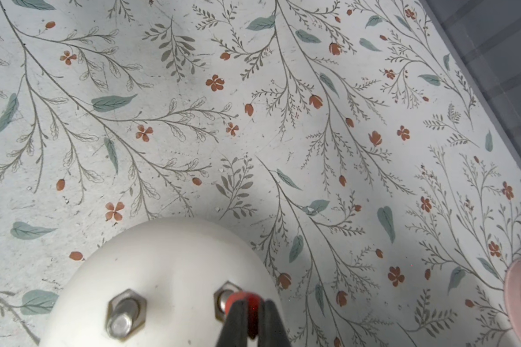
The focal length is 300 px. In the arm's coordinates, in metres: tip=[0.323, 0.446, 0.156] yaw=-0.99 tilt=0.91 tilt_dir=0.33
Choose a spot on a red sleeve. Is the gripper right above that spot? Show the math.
Red sleeve: pixel (249, 299)
Going straight down, the gripper lands at: (197, 298)
Gap right in the picture ≈ -0.004 m
Gap up in the picture ≈ 0.005 m
Picture right, in the arm's axes = (cos(yaw), sin(yaw)) = (cos(-0.99), sin(-0.99)) = (0.549, -0.836)
Picture up, in the arm's axes = (-sin(yaw), cos(yaw)) = (0.836, 0.549)
Move = gap right × picture right + gap up × picture up = -0.004 × (0.549, -0.836) + 0.005 × (0.836, 0.549) = (0.002, 0.006) m
Target = tip + move = (0.323, 0.446) + (0.002, 0.006) = (0.325, 0.452) m
Distance to move = √(0.002² + 0.006²) = 0.006 m
Lined up (within 0.02 m)? 0.006 < 0.02, so yes
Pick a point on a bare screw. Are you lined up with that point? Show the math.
Bare screw: pixel (123, 319)
Going straight down, the gripper lands at: (197, 298)
Gap right in the picture ≈ -0.042 m
Gap up in the picture ≈ -0.001 m
Picture right, in the arm's axes = (cos(yaw), sin(yaw)) = (cos(-0.99), sin(-0.99)) = (0.549, -0.836)
Picture up, in the arm's axes = (-sin(yaw), cos(yaw)) = (0.836, 0.549)
Move = gap right × picture right + gap up × picture up = -0.042 × (0.549, -0.836) + (-0.001) × (0.836, 0.549) = (-0.024, 0.035) m
Target = tip + move = (0.323, 0.446) + (-0.024, 0.035) = (0.299, 0.481) m
Distance to move = √((-0.024)² + 0.035²) = 0.042 m
Lined up (within 0.02 m)? 0.042 ≥ 0.02, so no
